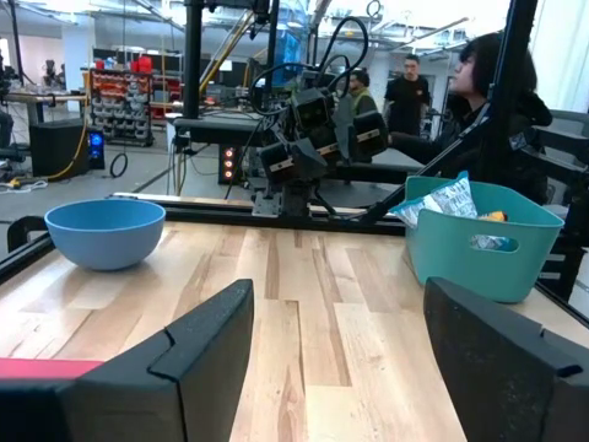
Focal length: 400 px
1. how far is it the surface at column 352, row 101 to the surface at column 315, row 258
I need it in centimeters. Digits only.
24.8
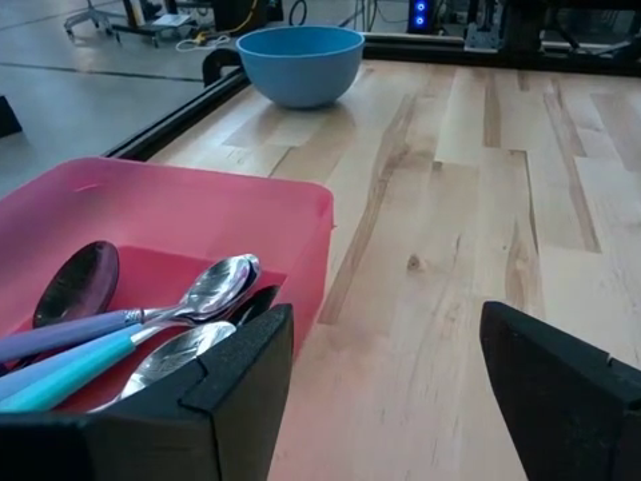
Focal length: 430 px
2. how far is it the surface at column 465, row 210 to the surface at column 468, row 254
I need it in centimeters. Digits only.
5.8
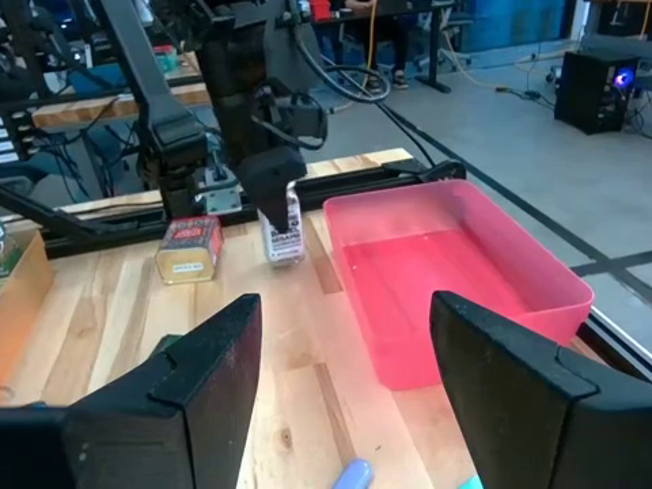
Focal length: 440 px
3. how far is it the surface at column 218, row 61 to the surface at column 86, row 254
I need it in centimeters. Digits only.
37.3
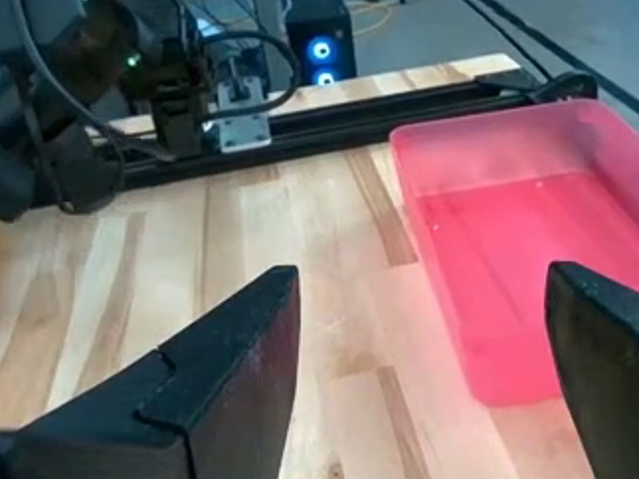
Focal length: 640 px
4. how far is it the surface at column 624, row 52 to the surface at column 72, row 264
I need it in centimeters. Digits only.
275.4
